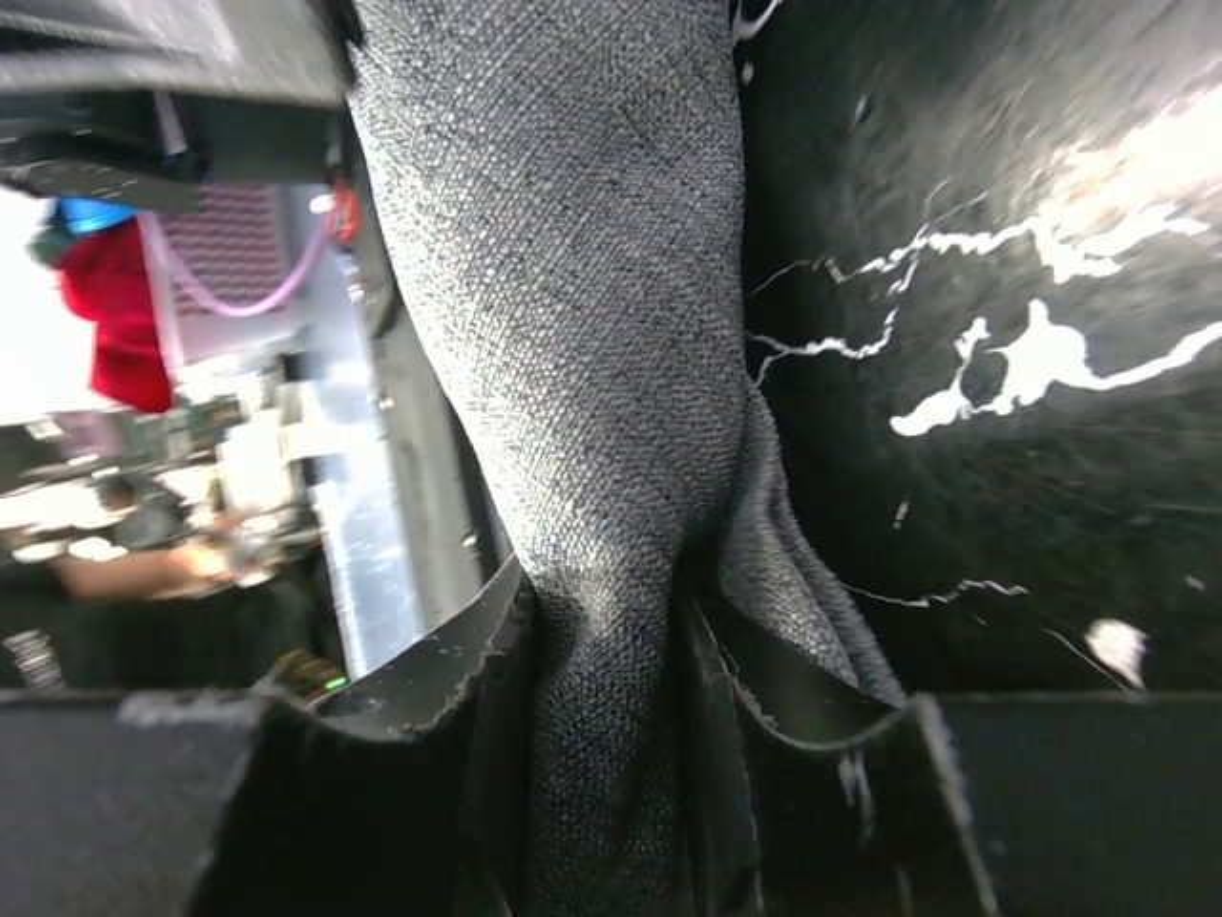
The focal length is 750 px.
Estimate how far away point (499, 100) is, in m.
0.097
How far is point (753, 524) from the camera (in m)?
0.113
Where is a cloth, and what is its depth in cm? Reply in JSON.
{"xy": [104, 277], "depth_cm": 56.6}
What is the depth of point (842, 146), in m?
0.098
